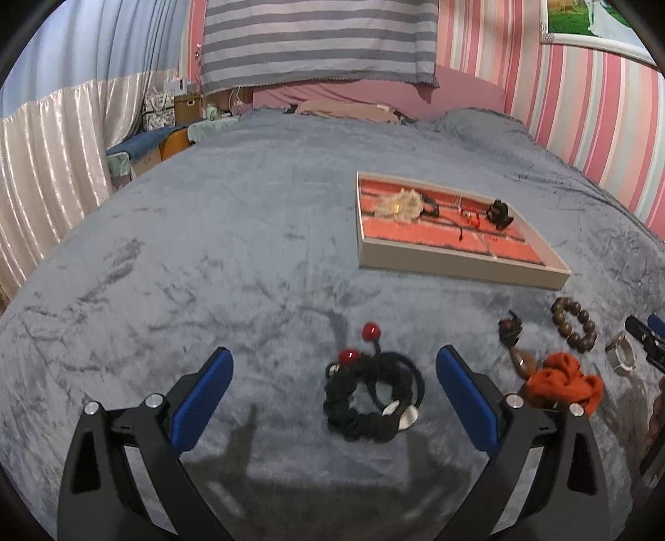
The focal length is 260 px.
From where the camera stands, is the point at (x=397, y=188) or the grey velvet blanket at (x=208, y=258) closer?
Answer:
the grey velvet blanket at (x=208, y=258)
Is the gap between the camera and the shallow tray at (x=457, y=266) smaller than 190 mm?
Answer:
no
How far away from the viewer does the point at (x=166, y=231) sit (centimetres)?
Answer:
about 30.8 cm
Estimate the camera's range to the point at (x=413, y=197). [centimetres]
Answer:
about 38.6 cm
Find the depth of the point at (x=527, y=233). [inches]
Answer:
about 14.8 in
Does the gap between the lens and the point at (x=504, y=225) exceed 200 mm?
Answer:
yes
